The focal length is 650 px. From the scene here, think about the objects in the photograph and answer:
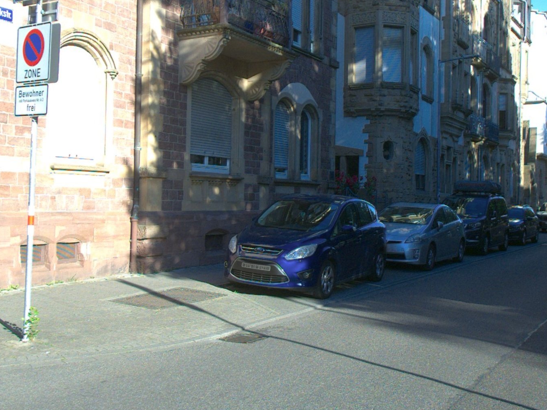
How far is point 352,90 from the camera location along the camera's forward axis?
961 inches

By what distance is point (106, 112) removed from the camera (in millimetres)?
11531

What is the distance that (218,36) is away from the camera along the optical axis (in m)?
12.4

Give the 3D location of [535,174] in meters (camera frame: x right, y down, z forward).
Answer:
(19.52, -2.17, 49.28)

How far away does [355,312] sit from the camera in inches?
391

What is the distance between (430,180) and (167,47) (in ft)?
58.0

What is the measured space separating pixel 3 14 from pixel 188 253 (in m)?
5.54

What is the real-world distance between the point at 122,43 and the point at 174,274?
13.8ft

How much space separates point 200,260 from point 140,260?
168 centimetres

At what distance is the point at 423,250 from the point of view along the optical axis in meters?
15.0

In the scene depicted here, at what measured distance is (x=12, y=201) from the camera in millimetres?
9845

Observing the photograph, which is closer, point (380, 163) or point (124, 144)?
point (124, 144)

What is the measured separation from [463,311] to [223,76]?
279 inches

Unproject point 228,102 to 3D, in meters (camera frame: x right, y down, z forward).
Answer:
(-1.01, -2.20, 14.64)

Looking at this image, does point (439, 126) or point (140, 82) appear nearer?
point (140, 82)

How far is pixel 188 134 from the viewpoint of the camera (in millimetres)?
13104

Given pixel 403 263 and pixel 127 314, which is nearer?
pixel 127 314

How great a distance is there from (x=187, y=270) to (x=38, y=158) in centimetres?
398

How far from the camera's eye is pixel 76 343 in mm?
7080

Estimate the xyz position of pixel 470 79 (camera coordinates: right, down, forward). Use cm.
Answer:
(930, -568, 3113)

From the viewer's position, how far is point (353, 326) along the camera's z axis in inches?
342

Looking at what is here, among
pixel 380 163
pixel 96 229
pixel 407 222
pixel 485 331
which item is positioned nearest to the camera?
pixel 485 331

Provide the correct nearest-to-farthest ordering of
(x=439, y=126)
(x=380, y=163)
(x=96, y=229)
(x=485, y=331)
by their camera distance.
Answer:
(x=485, y=331) < (x=96, y=229) < (x=380, y=163) < (x=439, y=126)
